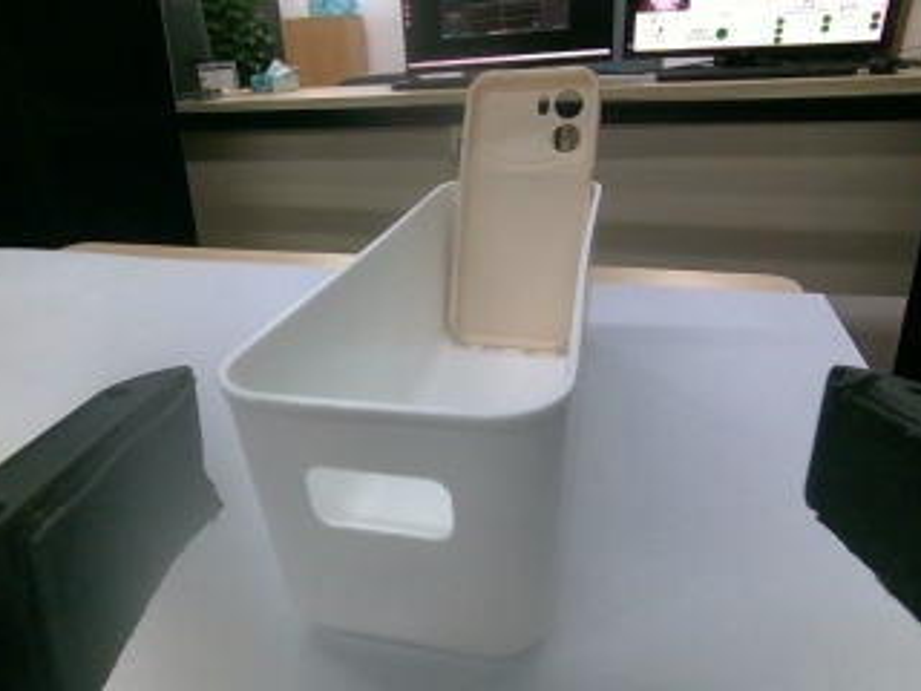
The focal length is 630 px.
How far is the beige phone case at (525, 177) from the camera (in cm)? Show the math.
Actual size ≈ 16.9 cm
Edges: (508, 347), (536, 69)
Size in the image = √((536 − 508)² + (347 − 69)²) = 279 px
Distance from the camera = focal length × actual size / size in the image = 630 × 16.9 / 279 = 38.2 cm
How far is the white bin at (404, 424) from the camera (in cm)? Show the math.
Actual size ≈ 9.0 cm
Edges: (222, 383), (565, 423)
Size in the image = √((565 − 222)² + (423 − 383)²) = 345 px
Distance from the camera = focal length × actual size / size in the image = 630 × 9.0 / 345 = 16.4 cm
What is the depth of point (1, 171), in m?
1.496
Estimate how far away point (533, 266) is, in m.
0.384
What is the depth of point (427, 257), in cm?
35.2
